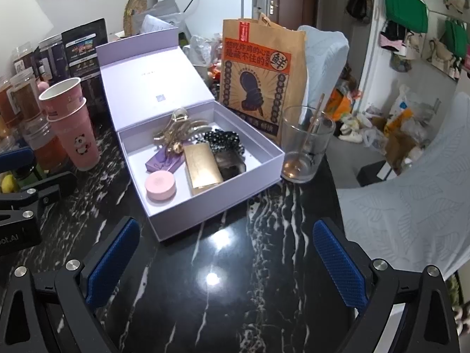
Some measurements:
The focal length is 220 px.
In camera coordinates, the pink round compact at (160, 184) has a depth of 12.7 in.
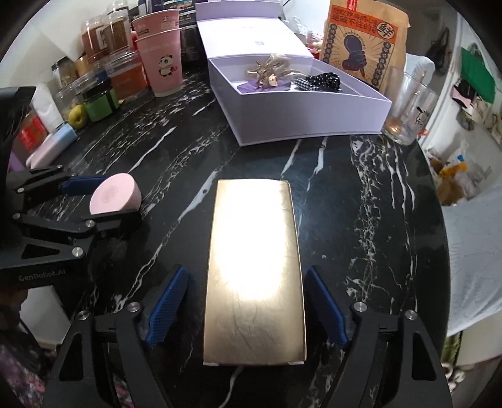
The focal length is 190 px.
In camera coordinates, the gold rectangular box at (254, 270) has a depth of 3.8 in.
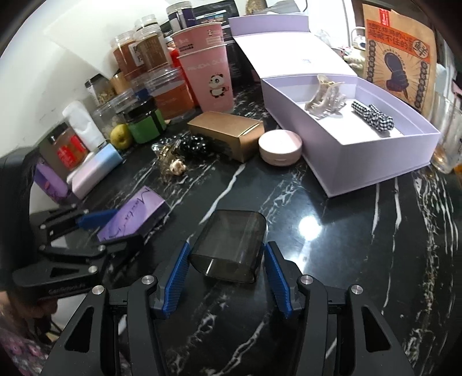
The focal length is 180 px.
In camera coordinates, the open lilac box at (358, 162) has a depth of 4.7 in.
